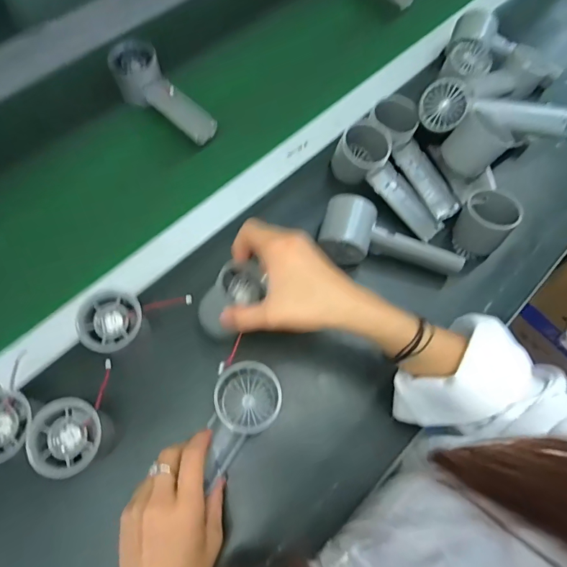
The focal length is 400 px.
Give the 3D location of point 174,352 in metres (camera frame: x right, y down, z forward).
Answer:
(-0.115, 0.073, 0.427)

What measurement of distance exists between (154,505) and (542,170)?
65.5cm

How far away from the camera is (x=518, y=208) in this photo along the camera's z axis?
17.49 inches

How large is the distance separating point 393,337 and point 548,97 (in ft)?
1.641

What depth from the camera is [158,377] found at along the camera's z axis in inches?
16.40

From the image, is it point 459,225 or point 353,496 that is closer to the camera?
point 353,496

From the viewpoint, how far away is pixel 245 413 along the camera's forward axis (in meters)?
0.388

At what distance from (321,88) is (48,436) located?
74.3 cm

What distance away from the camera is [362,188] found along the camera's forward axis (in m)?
0.478

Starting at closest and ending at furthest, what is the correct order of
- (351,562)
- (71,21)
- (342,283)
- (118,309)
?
(351,562), (342,283), (118,309), (71,21)

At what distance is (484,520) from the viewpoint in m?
0.199

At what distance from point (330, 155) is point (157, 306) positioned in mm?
276

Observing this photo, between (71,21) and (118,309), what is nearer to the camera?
(118,309)

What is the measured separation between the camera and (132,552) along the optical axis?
287 millimetres

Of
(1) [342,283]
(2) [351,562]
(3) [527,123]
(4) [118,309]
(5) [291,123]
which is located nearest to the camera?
(2) [351,562]

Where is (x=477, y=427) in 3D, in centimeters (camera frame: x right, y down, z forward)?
(16.6, 12.3, 34.6)

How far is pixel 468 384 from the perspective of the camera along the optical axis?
31.3 centimetres

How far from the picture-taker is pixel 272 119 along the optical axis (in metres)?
0.841

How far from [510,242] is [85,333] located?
488mm

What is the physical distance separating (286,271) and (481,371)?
0.173 meters

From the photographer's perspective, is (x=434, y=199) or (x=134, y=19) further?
(x=134, y=19)

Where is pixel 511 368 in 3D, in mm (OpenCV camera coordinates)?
(188, 70, 333)

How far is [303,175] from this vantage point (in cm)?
50.5
